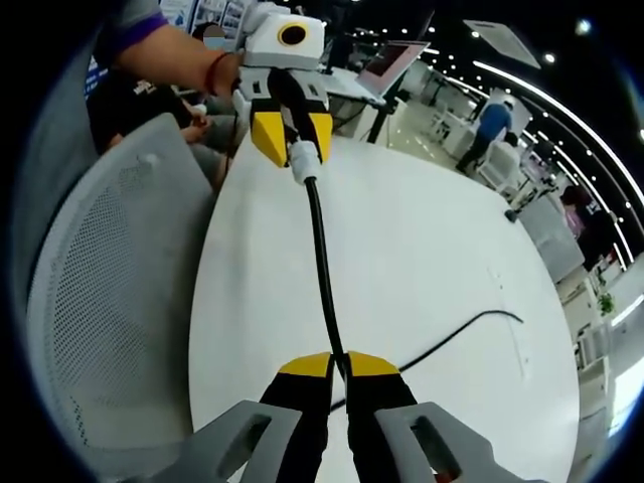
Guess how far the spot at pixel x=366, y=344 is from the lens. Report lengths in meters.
~0.246 m

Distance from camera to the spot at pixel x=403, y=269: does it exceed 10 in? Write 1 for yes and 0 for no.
1

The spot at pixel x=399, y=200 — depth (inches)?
~17.8 in

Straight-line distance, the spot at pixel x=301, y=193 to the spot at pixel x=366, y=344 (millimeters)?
~272 mm

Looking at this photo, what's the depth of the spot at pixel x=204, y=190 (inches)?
~12.0 in

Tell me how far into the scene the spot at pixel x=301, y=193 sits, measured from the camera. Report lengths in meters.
~0.372 m

